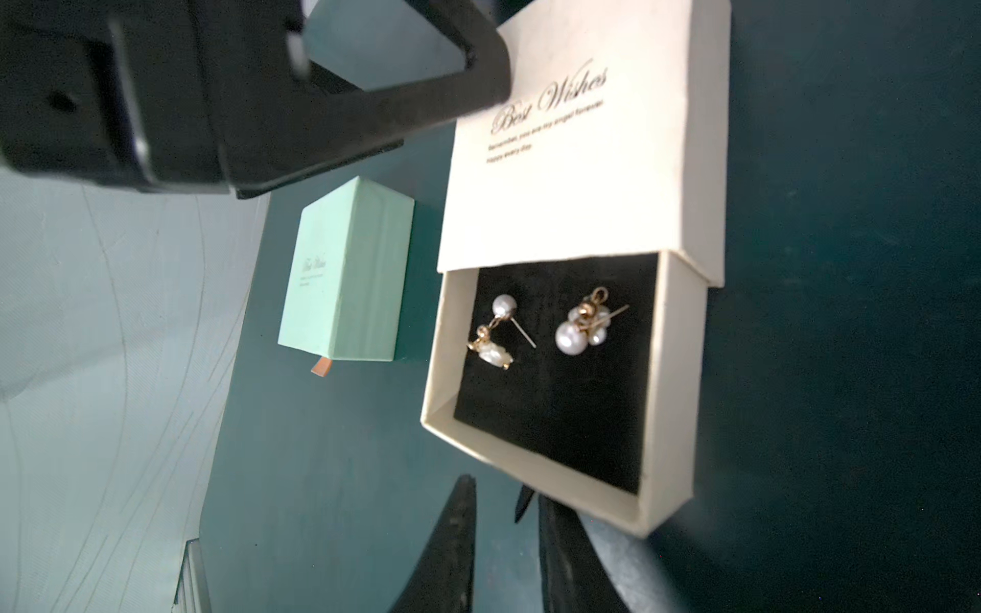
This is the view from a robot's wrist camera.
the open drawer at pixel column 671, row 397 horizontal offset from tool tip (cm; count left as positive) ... -3.4
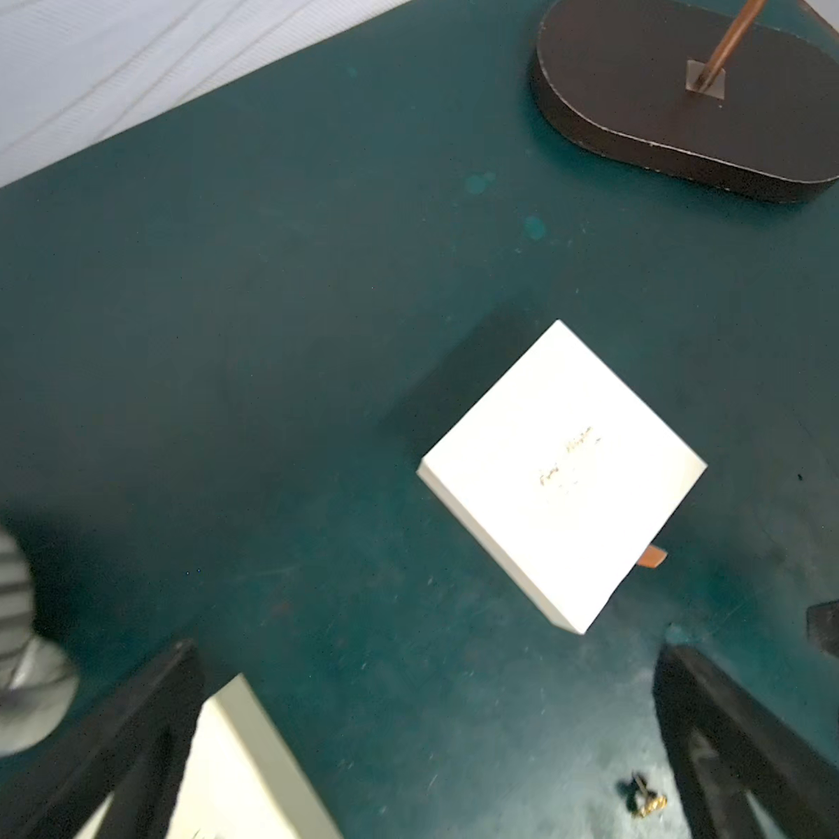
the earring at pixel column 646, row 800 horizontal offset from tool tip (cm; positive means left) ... -9.0
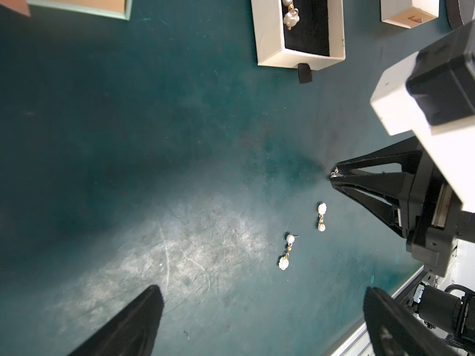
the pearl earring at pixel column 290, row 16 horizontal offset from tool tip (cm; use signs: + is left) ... -1.9
